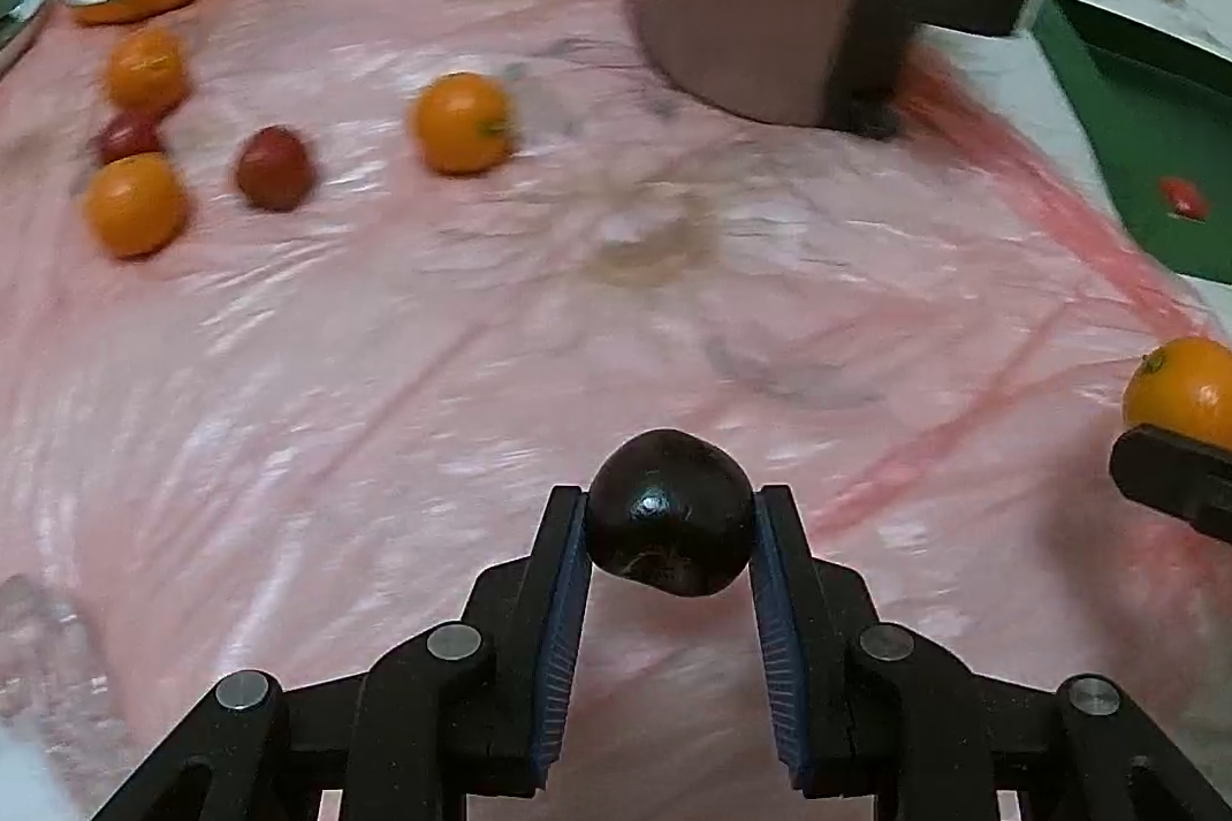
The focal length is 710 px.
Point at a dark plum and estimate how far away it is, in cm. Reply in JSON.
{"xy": [669, 529], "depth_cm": 10.6}
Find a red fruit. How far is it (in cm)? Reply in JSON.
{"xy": [1181, 198], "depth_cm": 27.8}
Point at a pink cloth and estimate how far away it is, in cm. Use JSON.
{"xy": [385, 379], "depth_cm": 20.0}
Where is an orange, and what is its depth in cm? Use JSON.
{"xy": [1193, 396], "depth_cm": 12.3}
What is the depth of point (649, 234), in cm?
24.6
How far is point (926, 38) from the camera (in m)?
0.36
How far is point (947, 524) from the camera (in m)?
0.18
